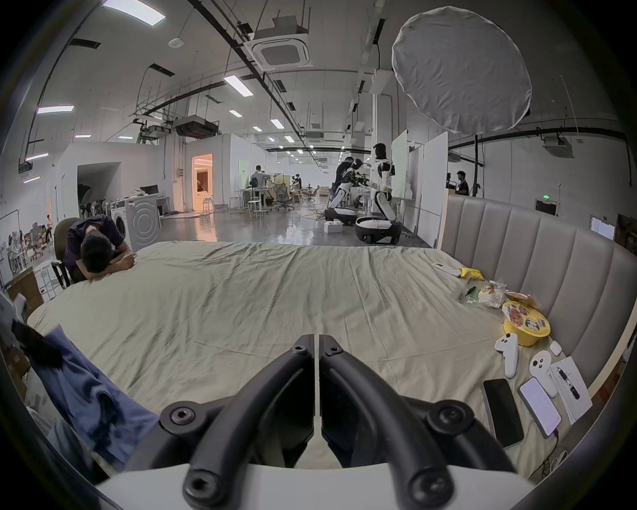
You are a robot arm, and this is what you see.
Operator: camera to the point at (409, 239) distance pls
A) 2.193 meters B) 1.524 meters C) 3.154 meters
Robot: C
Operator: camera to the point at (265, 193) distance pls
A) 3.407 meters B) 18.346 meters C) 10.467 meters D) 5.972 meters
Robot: D
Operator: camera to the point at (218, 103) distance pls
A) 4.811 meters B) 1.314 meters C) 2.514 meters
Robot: A
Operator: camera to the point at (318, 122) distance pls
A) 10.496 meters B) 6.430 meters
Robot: B
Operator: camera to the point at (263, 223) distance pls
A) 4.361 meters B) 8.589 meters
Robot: A
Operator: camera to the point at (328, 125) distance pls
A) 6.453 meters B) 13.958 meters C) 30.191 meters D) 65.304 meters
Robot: A
